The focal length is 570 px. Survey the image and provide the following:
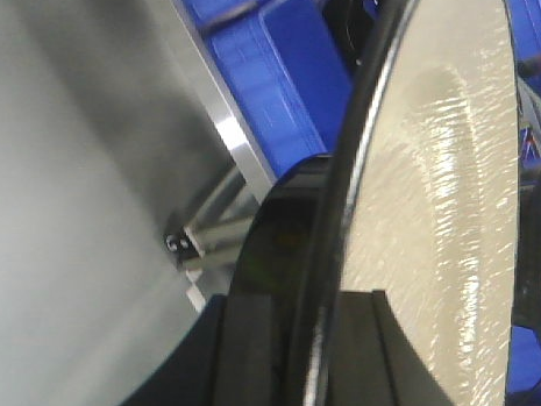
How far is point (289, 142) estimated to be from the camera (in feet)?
4.265

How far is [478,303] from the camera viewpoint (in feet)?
0.785

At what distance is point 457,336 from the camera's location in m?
0.233

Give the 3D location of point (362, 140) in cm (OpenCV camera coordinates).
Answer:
(1.7, -1.1, 10.2)

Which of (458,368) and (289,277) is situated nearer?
(289,277)

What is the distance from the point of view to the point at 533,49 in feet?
4.403

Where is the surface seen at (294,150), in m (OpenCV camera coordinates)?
(0.056, -0.119, 1.299)

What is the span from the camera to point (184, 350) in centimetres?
9.6

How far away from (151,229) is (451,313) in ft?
4.492

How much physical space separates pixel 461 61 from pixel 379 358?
12.7 cm

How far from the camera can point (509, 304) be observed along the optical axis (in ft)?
0.821

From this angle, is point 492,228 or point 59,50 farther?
point 59,50

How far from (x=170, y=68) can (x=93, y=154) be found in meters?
0.466

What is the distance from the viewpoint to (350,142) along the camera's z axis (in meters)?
0.102

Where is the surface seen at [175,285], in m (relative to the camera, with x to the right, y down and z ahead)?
(-0.256, 0.223, 1.572)

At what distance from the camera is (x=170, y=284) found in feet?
5.104

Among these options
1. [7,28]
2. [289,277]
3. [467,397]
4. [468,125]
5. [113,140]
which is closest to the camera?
[289,277]

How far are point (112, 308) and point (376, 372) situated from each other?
1.363 m

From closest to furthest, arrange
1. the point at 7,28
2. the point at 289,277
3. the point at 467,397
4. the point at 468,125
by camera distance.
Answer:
1. the point at 289,277
2. the point at 468,125
3. the point at 467,397
4. the point at 7,28

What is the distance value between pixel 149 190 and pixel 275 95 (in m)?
0.503

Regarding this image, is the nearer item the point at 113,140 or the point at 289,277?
the point at 289,277

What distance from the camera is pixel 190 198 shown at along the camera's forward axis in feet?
5.587

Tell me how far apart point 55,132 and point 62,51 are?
0.725 ft
